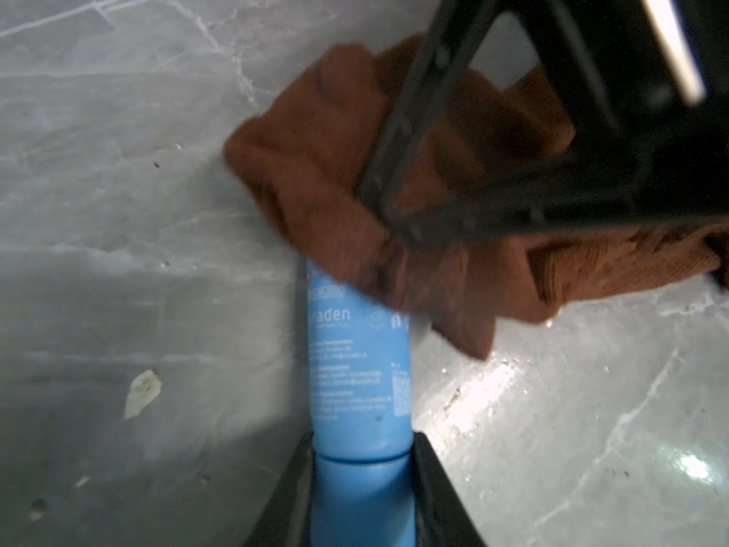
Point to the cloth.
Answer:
(325,156)

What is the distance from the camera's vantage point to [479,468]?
0.10 m

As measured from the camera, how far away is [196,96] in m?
0.12

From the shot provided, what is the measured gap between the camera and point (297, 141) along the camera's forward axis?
0.329ft

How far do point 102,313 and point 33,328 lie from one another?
0.02 m

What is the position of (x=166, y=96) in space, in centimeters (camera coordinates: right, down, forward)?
(-7.4, -6.2, 11.6)

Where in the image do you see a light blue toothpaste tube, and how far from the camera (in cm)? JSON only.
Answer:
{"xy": [357, 370], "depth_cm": 8.4}

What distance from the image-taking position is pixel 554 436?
111mm

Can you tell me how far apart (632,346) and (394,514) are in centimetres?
11.7

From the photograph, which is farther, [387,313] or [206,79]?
[206,79]

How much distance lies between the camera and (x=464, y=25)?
5.8cm

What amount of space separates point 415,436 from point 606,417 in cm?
8.3

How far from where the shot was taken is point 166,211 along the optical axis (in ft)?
0.35

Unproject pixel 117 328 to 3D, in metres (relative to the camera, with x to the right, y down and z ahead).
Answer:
(-0.077, 0.016, 0.097)

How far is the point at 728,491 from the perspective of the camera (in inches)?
4.59

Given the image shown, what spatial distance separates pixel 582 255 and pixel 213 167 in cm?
13.7

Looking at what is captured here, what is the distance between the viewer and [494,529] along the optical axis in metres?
0.10

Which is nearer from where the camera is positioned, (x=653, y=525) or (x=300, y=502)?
(x=300, y=502)

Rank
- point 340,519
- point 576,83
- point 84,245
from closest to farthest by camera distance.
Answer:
point 576,83 → point 340,519 → point 84,245
